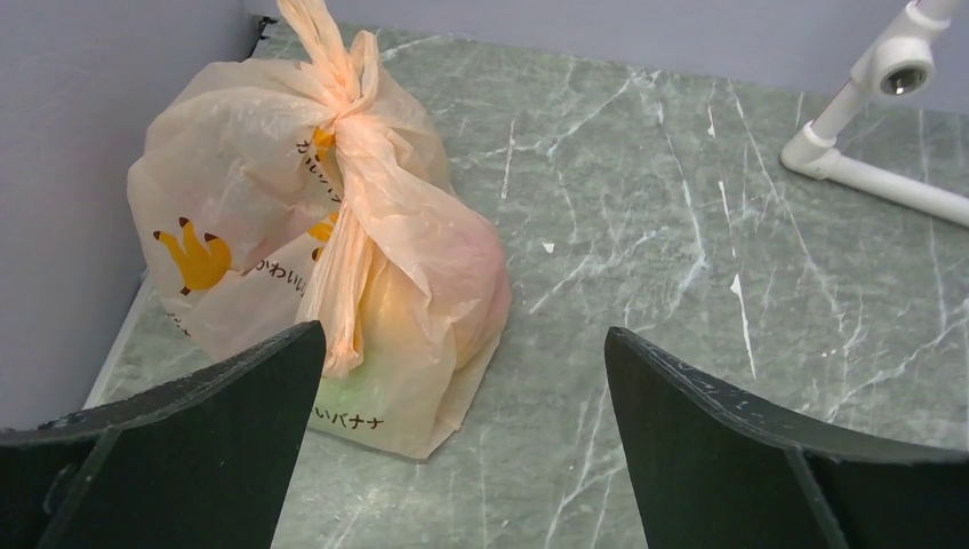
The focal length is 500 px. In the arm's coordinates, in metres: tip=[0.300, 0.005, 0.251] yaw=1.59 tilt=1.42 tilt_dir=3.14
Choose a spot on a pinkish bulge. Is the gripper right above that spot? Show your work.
Pinkish bulge: pixel (474, 257)
Spot straight below the gripper: (439, 468)
Error right in the image ≈ 0.013 m
Error up in the image ≈ 0.105 m
Image right, in the arm's axes = (cos(yaw), sin(yaw)) = (cos(1.59), sin(1.59)) = (-0.019, 1.000)
Image up, in the arm's axes = (-sin(yaw), cos(yaw)) = (-1.000, -0.019)
Move = error right * image right + error up * image up = 0.013 * (-0.019, 1.000) + 0.105 * (-1.000, -0.019) = (-0.105, 0.011) m
New position = tip + move = (0.300, 0.005) + (-0.105, 0.011) = (0.195, 0.016) m
Distance to move = sqrt((-0.105)^2 + 0.011^2) = 0.106 m
Lined up (within 0.02 m)? 0.106 >= 0.02, so no
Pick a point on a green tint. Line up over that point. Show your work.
Green tint: pixel (354, 383)
Spot straight below the gripper: (439, 468)
Error right in the image ≈ -0.055 m
Error up in the image ≈ 0.036 m
Image right, in the arm's axes = (cos(yaw), sin(yaw)) = (cos(1.59), sin(1.59)) = (-0.019, 1.000)
Image up, in the arm's axes = (-sin(yaw), cos(yaw)) = (-1.000, -0.019)
Move = error right * image right + error up * image up = -0.055 * (-0.019, 1.000) + 0.036 * (-1.000, -0.019) = (-0.035, -0.056) m
New position = tip + move = (0.300, 0.005) + (-0.035, -0.056) = (0.265, -0.051) m
Distance to move = sqrt((-0.035)^2 + (-0.056)^2) = 0.066 m
Lined up already (within 0.02 m)? 0.066 >= 0.02, so no
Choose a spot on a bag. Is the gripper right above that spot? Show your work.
Bag: pixel (309, 229)
Spot straight below the gripper: (439, 468)
Error right in the image ≈ -0.102 m
Error up in the image ≈ 0.147 m
Image right, in the arm's axes = (cos(yaw), sin(yaw)) = (cos(1.59), sin(1.59)) = (-0.019, 1.000)
Image up, in the arm's axes = (-sin(yaw), cos(yaw)) = (-1.000, -0.019)
Move = error right * image right + error up * image up = -0.102 * (-0.019, 1.000) + 0.147 * (-1.000, -0.019) = (-0.145, -0.105) m
New position = tip + move = (0.300, 0.005) + (-0.145, -0.105) = (0.155, -0.100) m
Distance to move = sqrt((-0.145)^2 + (-0.105)^2) = 0.179 m
Lined up (within 0.02 m)? 0.179 >= 0.02, so no
